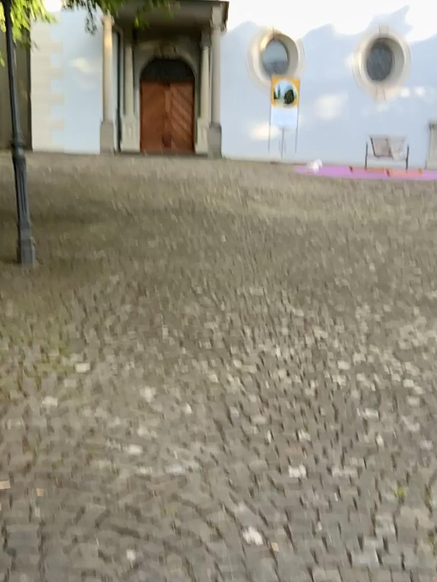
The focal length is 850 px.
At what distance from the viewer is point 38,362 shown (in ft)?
15.5

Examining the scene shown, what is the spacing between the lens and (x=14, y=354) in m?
4.82

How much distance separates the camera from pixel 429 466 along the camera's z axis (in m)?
3.35

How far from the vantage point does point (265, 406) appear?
409 cm

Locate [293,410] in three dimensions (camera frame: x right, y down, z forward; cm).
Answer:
(36, 57, 403)

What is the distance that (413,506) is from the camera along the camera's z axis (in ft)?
9.79

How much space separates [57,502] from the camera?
300 cm

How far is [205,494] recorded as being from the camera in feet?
10.1

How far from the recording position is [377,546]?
2678mm

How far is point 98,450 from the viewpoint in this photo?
3.50 meters
